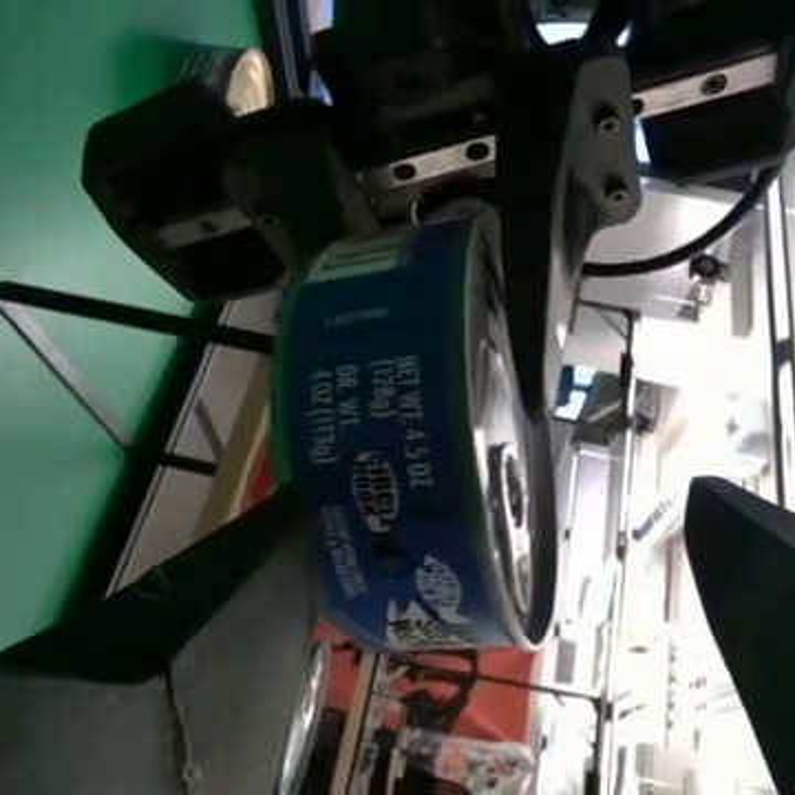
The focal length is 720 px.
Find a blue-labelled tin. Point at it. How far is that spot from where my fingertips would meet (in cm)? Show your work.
Where the fingertips would meet: pixel (526, 515), depth ≈ 10.9 cm
Blue-labelled tin: pixel (403, 433), depth ≈ 10.7 cm
Forward = object depth - fingertip depth = 10.7 - 10.9 = -0.2 cm
Right of the fingertips ≈ -1.8 cm
Down from the fingertips ≈ -1.2 cm
Total distance = sqrt(forward^2 + right^2 + down^2) = sqrt((-0.2)^2 + (-1.8)^2 + (-1.2)^2) = 2.2 cm
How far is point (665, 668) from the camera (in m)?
4.43
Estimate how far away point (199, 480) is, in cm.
56.3
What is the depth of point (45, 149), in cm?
36.1
